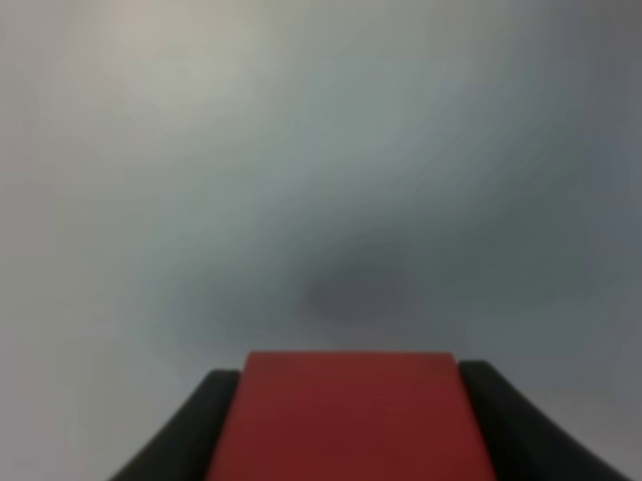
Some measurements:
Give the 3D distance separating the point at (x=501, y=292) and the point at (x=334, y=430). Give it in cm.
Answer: 7.3cm.
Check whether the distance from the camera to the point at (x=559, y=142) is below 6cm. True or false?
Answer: False.
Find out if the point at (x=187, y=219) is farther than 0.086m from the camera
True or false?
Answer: True.
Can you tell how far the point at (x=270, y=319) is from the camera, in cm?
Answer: 15.9cm.
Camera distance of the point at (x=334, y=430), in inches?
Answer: 3.8in.
